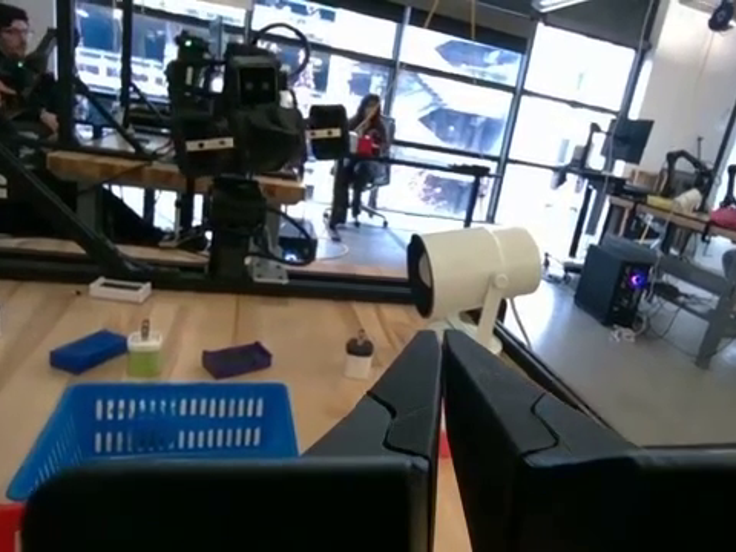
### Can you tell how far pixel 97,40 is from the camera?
311.6 centimeters

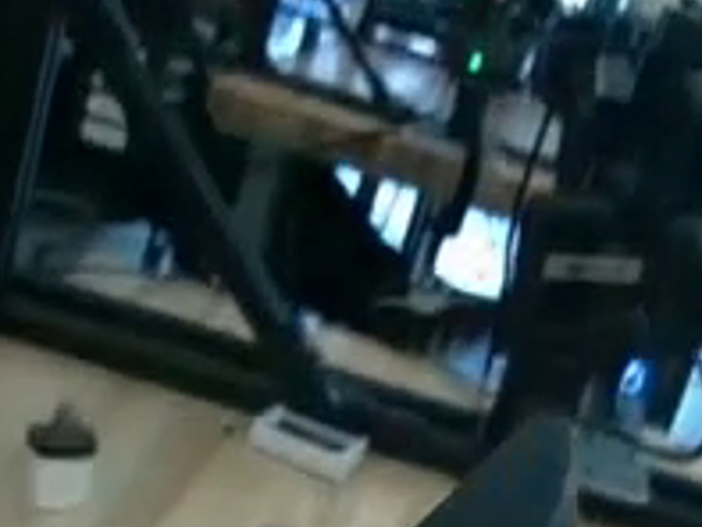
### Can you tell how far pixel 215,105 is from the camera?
175.2 centimeters

